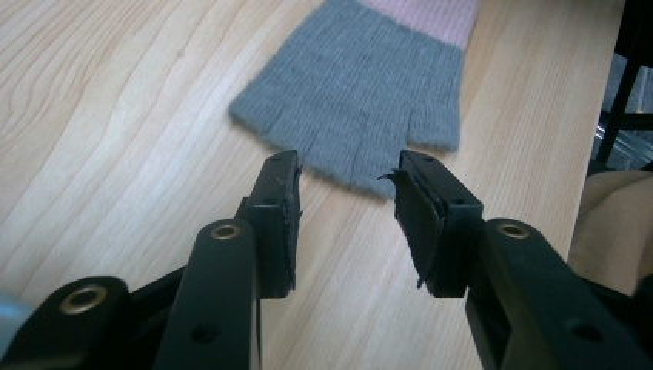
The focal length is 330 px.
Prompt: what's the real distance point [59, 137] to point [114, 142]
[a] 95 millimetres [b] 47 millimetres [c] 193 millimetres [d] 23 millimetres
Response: d

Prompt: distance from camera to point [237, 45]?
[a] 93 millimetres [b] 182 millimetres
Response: b

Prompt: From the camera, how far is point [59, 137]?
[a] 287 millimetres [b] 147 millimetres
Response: b

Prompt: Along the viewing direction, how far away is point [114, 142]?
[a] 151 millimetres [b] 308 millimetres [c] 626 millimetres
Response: a

